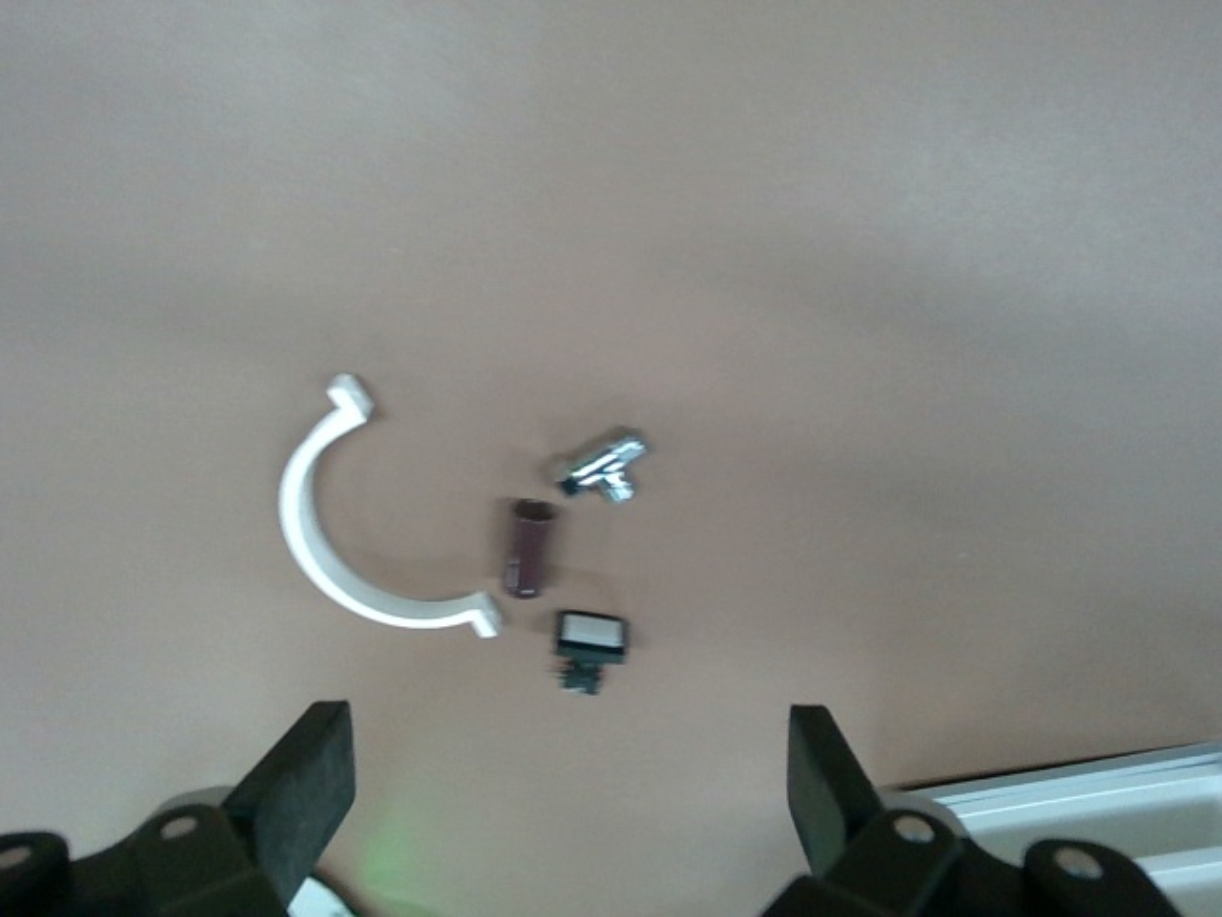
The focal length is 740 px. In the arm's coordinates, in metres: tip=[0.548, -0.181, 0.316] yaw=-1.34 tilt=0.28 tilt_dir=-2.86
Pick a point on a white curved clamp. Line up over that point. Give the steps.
White curved clamp: pixel (312, 549)
Going straight down, the gripper lands at: (591, 384)
Gap right in the image ≈ -0.188 m
Gap up in the image ≈ -0.104 m
Image right, in the arm's axes = (cos(yaw), sin(yaw)) = (cos(-1.34), sin(-1.34)) = (0.229, -0.973)
Image up, in the arm's axes = (-sin(yaw), cos(yaw)) = (0.973, 0.229)
Move = gap right · image right + gap up · image up = -0.188 · (0.229, -0.973) + (-0.104) · (0.973, 0.229) = (-0.144, 0.159) m
New position = tip + move = (0.548, -0.181) + (-0.144, 0.159) = (0.404, -0.022) m
Length of the move = √((-0.144)² + 0.159²) = 0.215 m
Lined up to begin with (within 0.02 m)? 0.215 ≥ 0.02, so no
